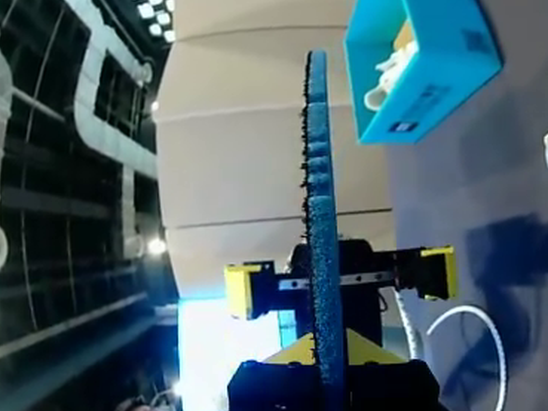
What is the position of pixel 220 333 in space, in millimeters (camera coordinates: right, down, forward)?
(-350, 766, 1785)

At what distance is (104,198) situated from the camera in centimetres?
527.5

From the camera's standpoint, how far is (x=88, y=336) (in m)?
4.470

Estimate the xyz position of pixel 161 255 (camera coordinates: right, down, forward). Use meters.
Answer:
(-2.464, 1.046, 6.395)

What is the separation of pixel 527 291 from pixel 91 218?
5.882 meters

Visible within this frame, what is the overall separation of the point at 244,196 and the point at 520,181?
5.505ft

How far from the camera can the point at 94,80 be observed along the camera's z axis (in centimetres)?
457.1

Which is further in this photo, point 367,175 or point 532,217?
point 367,175

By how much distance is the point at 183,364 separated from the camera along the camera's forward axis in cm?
167.0

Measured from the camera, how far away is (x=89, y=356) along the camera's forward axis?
4.383 metres

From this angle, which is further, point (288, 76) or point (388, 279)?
point (288, 76)

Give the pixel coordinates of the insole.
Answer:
(317, 224)

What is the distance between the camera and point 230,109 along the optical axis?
1.836 meters

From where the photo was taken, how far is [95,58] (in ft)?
14.658

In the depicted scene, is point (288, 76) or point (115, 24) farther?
point (115, 24)

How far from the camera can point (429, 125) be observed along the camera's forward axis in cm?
56.7

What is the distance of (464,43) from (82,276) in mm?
5780

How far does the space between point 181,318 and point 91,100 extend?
4.603 metres
